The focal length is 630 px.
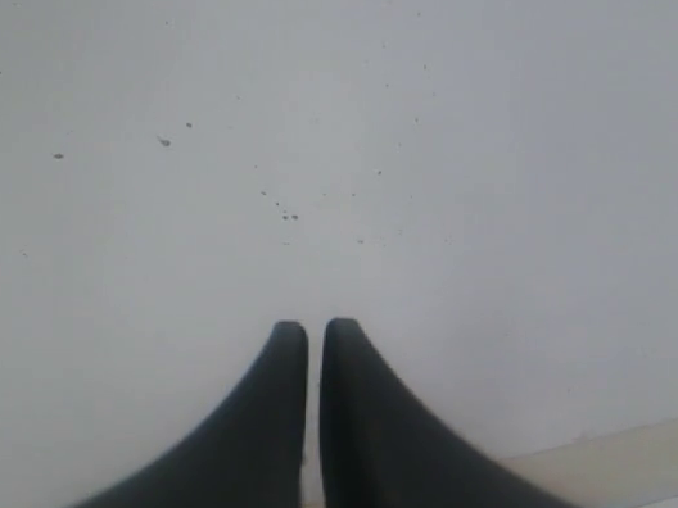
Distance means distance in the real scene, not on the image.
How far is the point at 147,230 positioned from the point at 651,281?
1.731ft

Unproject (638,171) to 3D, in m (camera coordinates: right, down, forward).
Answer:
(0.304, -0.085, 0.655)

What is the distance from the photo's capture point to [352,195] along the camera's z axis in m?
0.617

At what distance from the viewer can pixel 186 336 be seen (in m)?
0.626

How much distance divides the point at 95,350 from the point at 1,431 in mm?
120

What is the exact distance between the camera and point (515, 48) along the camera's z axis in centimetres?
59.9

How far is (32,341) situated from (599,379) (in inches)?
23.30

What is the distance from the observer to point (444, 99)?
0.604 meters

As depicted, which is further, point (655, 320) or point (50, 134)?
point (655, 320)

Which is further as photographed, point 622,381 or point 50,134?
point 622,381

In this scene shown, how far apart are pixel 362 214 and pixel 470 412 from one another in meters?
0.257

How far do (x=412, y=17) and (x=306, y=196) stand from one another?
0.193m

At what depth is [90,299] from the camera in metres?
0.598

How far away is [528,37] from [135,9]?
360mm

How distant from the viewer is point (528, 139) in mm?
628

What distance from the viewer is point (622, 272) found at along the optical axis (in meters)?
0.686

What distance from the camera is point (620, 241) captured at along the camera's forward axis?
26.59 inches

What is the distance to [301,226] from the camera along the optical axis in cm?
61.7

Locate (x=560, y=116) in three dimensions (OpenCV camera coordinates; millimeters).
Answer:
(217, -136, 626)

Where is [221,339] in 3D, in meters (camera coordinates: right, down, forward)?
(-0.118, 0.085, 0.633)
